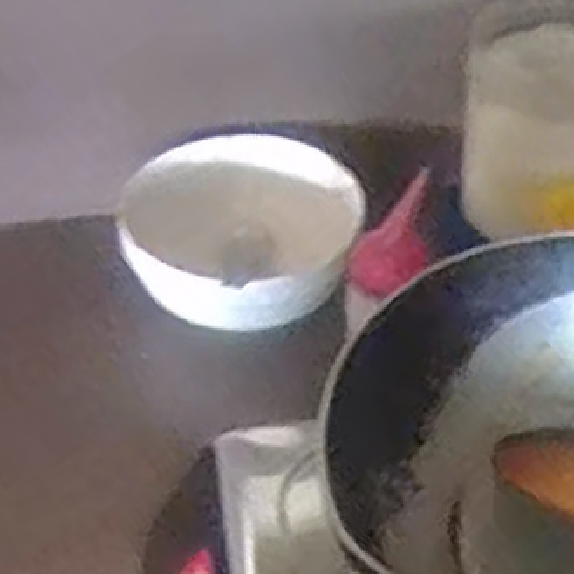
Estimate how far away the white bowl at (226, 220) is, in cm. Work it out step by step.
Edges: (114, 221), (366, 221)
Real size ≈ 19.2 cm
Size in the image = 366 - 114 = 252 px
Focal length ≈ 1240 px
Distance from the camera = focal length * real size / size in the image = 1240 * 19.2 / 252 = 94.5 cm
